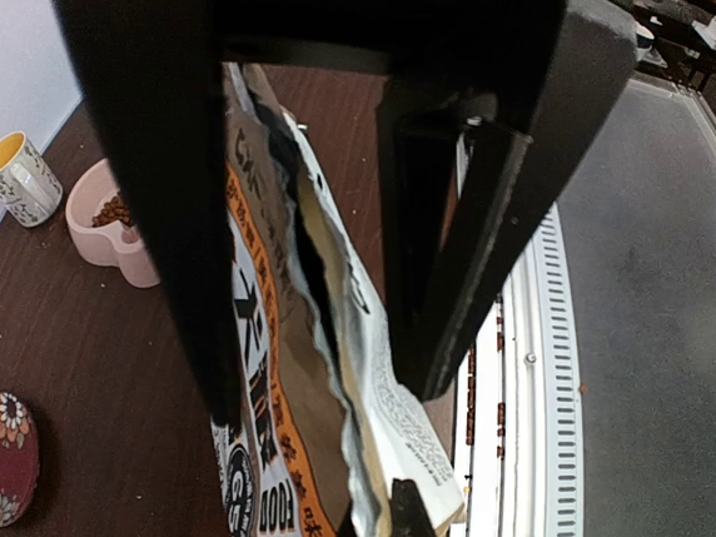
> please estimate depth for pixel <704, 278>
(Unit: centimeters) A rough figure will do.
I'd say 43 centimeters.
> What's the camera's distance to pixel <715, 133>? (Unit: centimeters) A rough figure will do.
The camera is 60 centimeters from pixel <715, 133>.
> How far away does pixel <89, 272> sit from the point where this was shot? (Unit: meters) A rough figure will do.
It's roughly 0.46 meters from the lens.
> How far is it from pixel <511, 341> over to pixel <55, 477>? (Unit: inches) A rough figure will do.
Around 20 inches.
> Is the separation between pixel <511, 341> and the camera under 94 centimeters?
Yes.
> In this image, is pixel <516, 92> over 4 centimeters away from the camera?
Yes.
